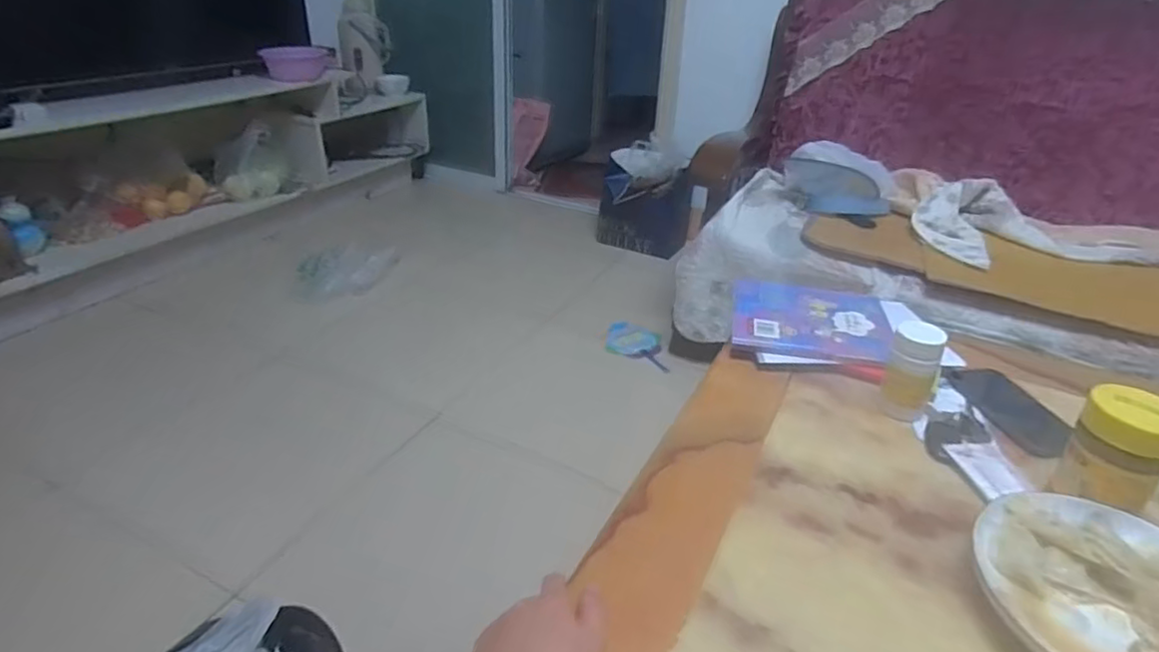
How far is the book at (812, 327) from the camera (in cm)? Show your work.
Edges: (732, 312), (893, 333)
True span across the view ≈ 22.1 cm
Span in the image = √((893 - 732)² + (333 - 312)²) = 162 px
Focal length ≈ 630 px
Distance = focal length × true span / span in the image = 630 × 22.1 / 162 = 85.9 cm
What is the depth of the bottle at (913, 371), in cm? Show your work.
Edges: (924, 321), (898, 419)
True span across the view ≈ 11.3 cm
Span in the image = √((924 - 898)² + (419 - 321)²) = 101 px
Distance = focal length × true span / span in the image = 630 × 11.3 / 101 = 70.5 cm
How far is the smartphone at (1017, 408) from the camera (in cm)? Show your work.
Edges: (952, 369), (1062, 454)
True span across the view ≈ 16.2 cm
Span in the image = √((1062 - 952)² + (454 - 369)²) = 139 px
Distance = focal length × true span / span in the image = 630 × 16.2 / 139 = 73.4 cm
